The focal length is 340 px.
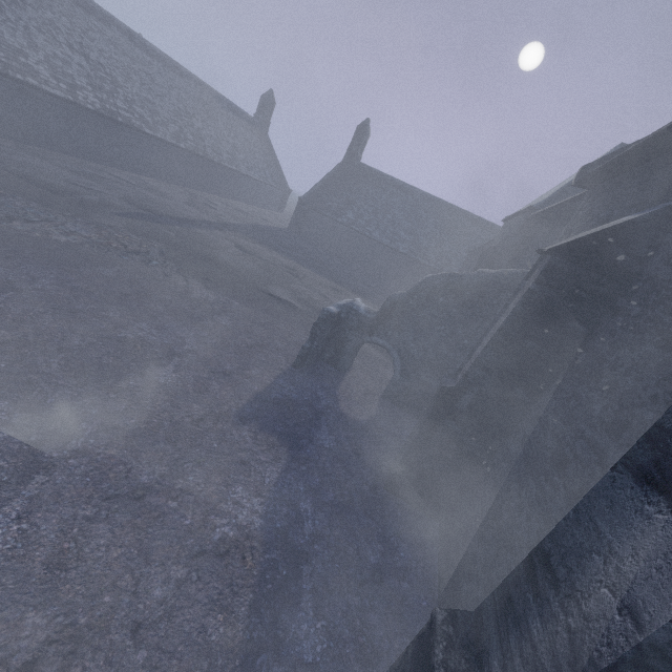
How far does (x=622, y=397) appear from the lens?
133 inches

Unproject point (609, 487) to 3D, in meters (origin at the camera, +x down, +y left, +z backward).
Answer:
(0.68, -1.23, -1.51)

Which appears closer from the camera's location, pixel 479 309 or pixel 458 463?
pixel 458 463

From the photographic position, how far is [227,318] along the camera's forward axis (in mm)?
9711

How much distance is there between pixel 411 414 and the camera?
9.27 m

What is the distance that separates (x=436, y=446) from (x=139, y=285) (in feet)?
28.1

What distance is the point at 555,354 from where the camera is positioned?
4.84 metres

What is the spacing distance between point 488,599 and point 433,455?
4.01 m

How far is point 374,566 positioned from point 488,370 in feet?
10.8

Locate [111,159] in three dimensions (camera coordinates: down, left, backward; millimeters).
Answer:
(-12094, 15324, -22969)

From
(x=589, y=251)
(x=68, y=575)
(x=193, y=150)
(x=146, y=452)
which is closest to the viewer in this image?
(x=68, y=575)

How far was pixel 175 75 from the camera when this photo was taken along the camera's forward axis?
2995 cm

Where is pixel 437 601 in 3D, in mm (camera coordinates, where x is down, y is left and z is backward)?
(3677, -1405, -4660)

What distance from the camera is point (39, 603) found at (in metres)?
2.98

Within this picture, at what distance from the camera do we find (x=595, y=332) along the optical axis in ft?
14.6

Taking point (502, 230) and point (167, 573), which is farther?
point (502, 230)

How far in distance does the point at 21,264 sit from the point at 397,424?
9.57 m

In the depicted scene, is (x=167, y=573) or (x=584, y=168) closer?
(x=167, y=573)

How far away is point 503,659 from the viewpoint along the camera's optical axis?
5.12ft

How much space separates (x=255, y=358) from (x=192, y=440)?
3.28 m

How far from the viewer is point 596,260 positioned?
173 inches

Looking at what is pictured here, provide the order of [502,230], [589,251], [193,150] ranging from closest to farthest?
[589,251] < [502,230] < [193,150]

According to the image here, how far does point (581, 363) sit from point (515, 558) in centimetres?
252
